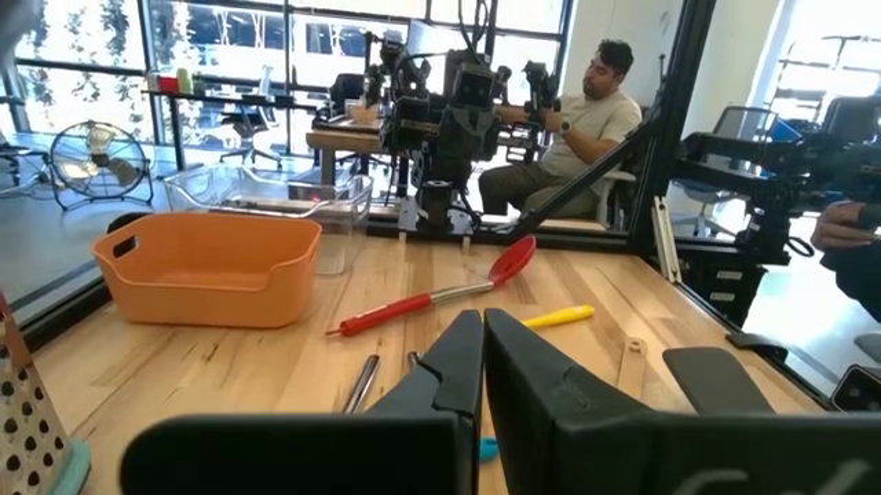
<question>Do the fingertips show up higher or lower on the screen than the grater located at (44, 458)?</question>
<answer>higher</answer>
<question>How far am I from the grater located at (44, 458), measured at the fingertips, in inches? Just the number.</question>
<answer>10.8</answer>
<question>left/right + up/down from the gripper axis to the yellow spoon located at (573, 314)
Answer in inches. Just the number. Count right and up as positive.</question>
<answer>[5.6, -7.6]</answer>
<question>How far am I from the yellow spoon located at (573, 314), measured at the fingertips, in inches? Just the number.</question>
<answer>17.6</answer>
